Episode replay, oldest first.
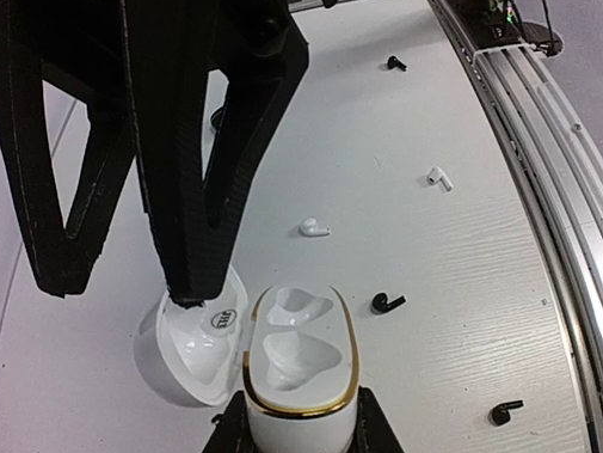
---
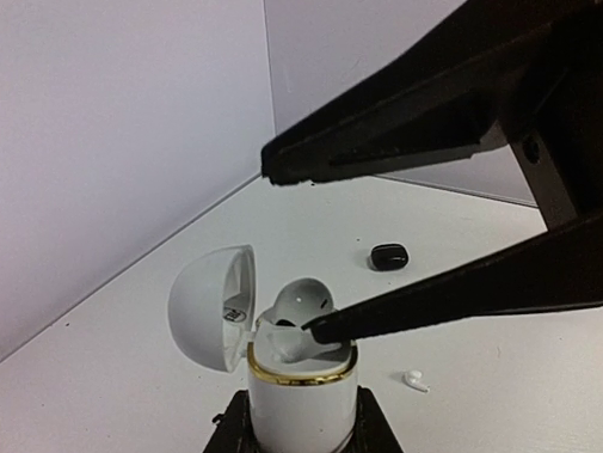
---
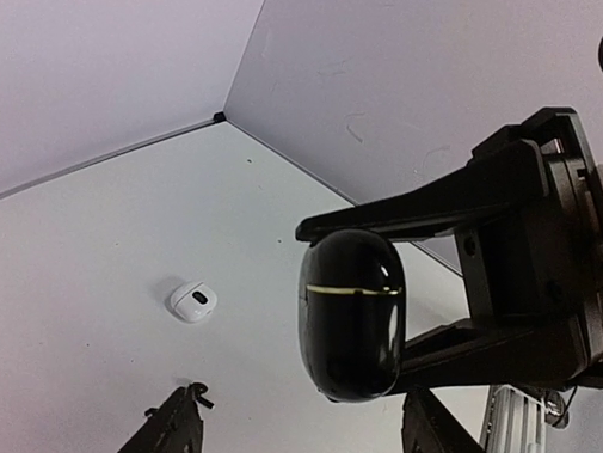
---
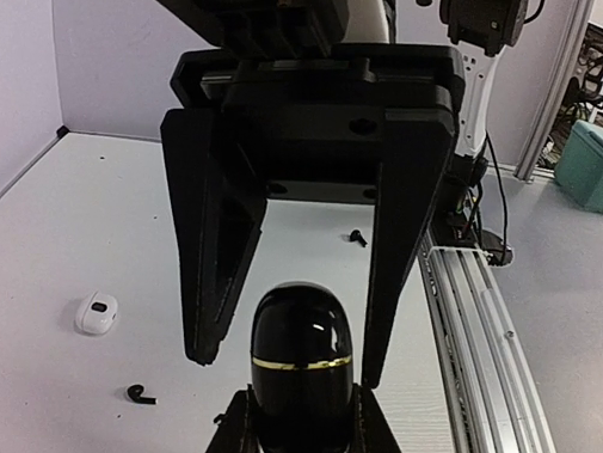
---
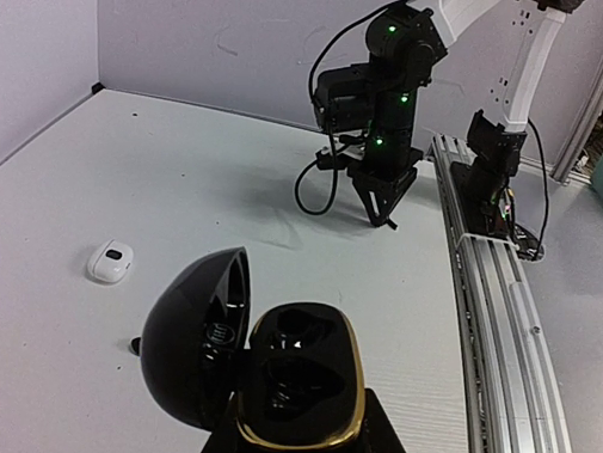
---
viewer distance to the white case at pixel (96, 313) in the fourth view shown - 41.9 cm
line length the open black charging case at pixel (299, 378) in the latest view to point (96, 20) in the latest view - 88.7 cm
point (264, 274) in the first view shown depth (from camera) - 42.8 cm
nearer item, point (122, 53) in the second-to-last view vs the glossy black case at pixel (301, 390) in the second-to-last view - the glossy black case at pixel (301, 390) in the second-to-last view
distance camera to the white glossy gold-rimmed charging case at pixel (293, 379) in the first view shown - 7.4 cm
